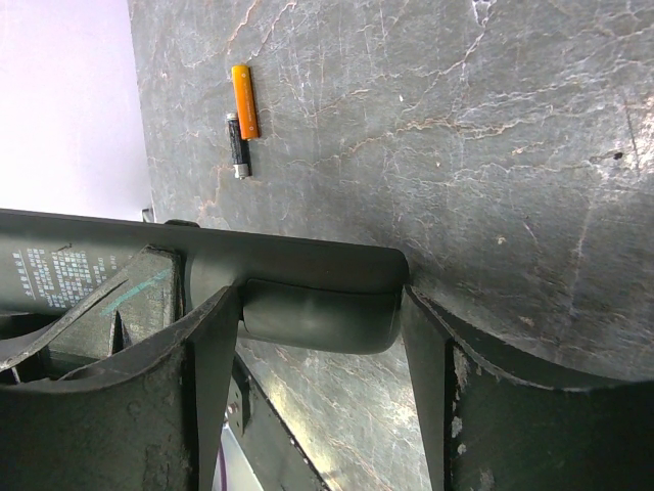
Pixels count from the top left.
From the hand's current position, the orange battery is to the left.
The approach depth from the fingertips to the orange battery is about 14.1 cm.
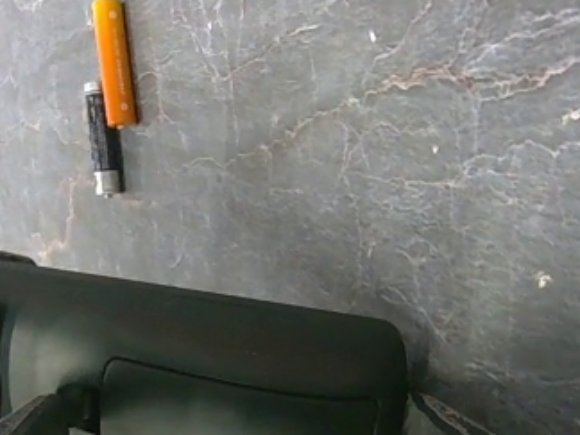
From the hand's current position, the orange battery is to the left.
The approach depth from the fingertips to the orange battery is about 15.3 cm.
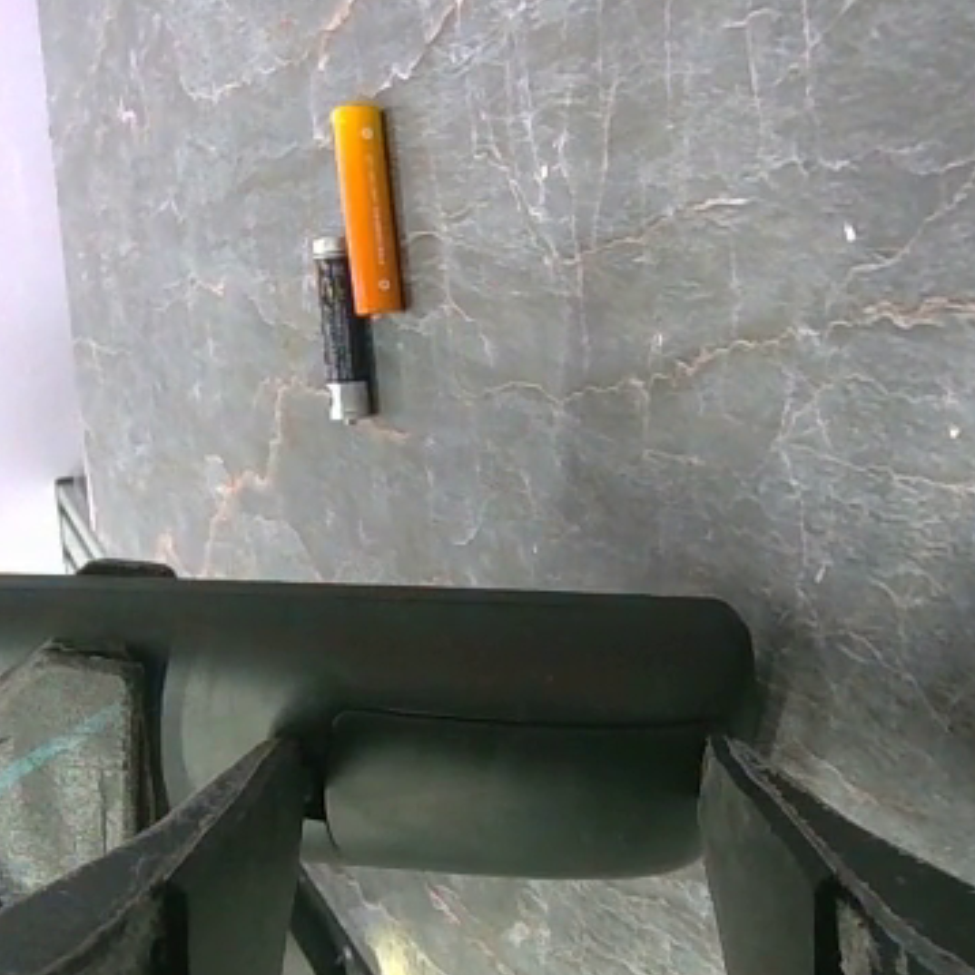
From the hand's current position, the black-and-silver battery at pixel (341, 328) is to the left.
The approach depth from the fingertips to the black-and-silver battery at pixel (341, 328) is about 13.2 cm.
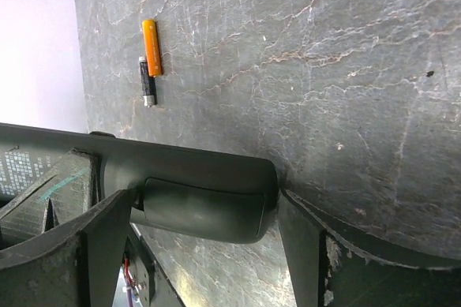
From the hand's current position, the orange battery is to the left.
The approach depth from the fingertips to the orange battery is about 15.0 cm.
